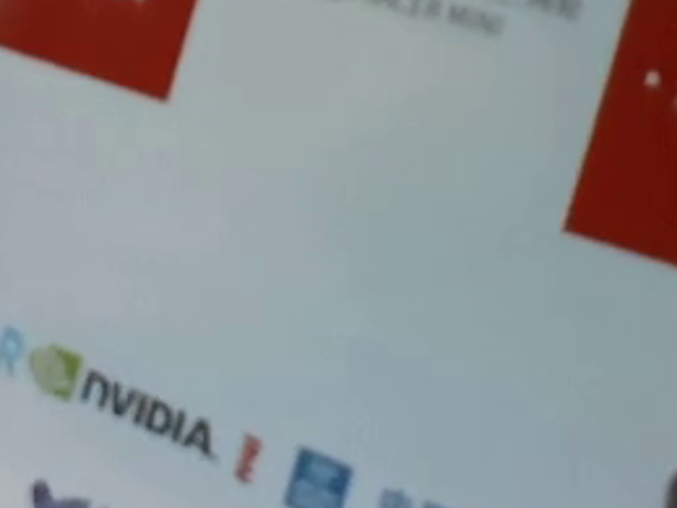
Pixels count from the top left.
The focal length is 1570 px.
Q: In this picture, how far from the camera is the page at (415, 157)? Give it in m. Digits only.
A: 0.154
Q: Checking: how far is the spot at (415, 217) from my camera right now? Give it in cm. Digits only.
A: 15.3
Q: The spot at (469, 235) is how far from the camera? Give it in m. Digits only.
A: 0.150
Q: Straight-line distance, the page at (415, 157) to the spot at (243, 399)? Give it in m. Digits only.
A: 0.030
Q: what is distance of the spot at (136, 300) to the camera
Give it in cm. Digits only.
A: 16.8
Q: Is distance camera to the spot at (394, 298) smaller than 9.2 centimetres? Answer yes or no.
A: No.
